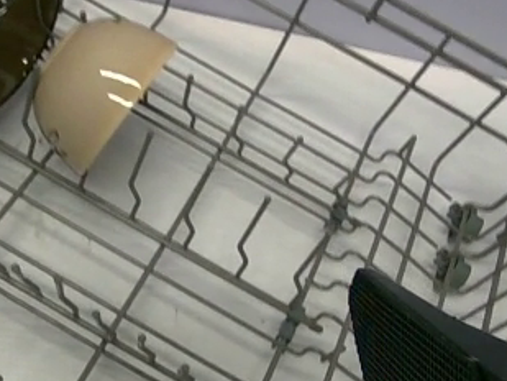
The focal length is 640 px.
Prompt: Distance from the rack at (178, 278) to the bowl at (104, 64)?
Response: 16.2 centimeters

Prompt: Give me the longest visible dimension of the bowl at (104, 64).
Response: 9.7 centimeters

